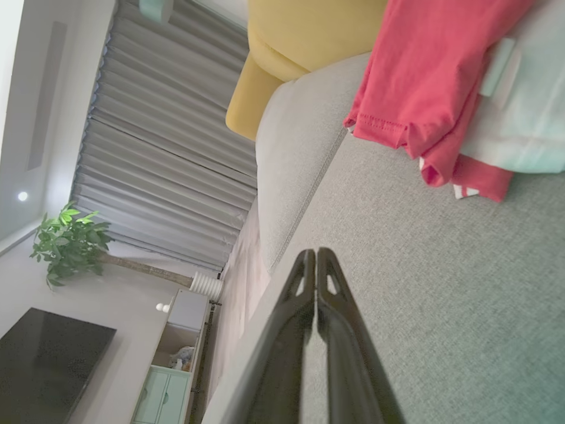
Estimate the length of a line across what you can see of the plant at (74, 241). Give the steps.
Real span: about 76.0 cm
Edge pixels: (31, 254), (105, 232)
Span in pixels = sqrt((105 - 31)^2 + (254 - 232)^2) = 77 px
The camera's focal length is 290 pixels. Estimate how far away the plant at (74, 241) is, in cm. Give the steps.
Depth = focal length * real span / span in pixels = 290 * 76.0 / 77 = 286.2 cm
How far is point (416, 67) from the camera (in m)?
0.18
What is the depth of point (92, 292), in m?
2.96
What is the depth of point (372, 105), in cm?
20.7
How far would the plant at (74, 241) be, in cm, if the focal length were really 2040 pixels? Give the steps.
Depth = focal length * real span / span in pixels = 2040 * 76.0 / 77 = 2013.5 cm
